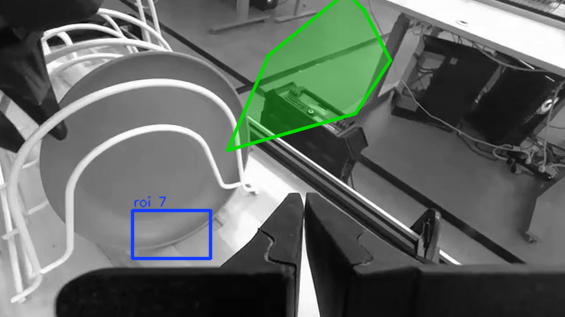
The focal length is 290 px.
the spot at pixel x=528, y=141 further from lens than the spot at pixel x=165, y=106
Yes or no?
Yes
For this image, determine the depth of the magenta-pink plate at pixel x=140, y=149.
0.9 ft
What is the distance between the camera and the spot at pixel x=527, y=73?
5.8 ft
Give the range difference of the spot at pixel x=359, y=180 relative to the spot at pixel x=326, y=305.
5.0 ft
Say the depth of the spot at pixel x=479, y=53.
5.6 ft
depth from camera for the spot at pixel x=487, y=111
6.6 ft
